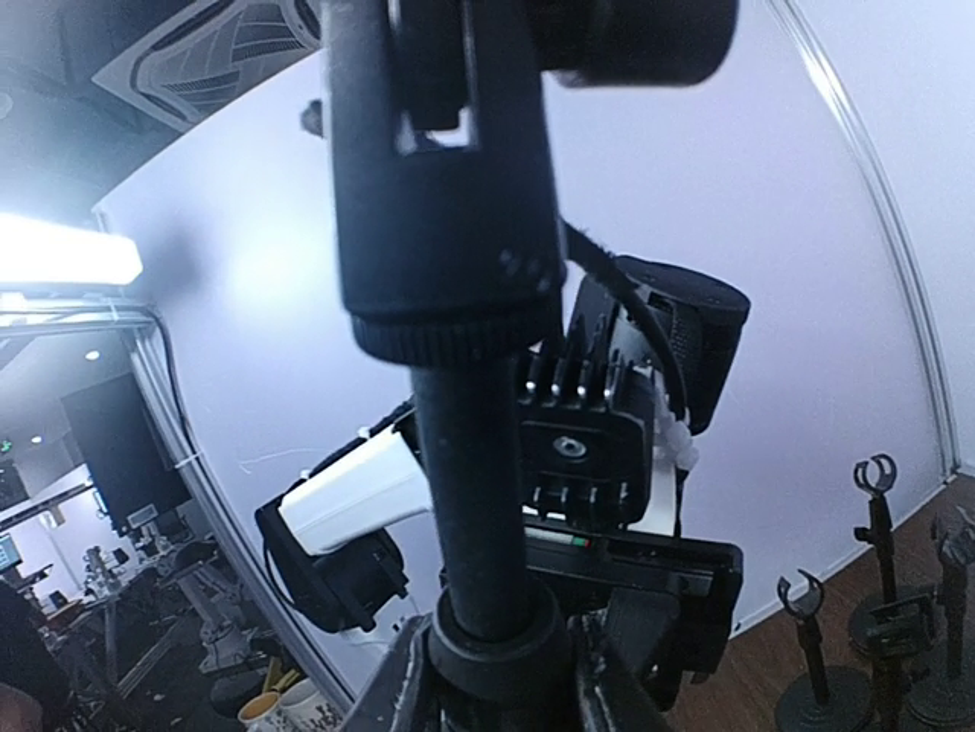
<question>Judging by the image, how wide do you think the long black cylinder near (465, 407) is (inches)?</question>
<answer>0.4 in</answer>
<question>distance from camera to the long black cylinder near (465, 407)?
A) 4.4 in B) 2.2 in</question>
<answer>B)</answer>
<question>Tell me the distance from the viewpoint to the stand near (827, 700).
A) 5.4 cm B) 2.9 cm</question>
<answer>A)</answer>
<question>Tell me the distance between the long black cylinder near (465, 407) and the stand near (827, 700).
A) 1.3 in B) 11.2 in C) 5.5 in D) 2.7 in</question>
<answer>D)</answer>
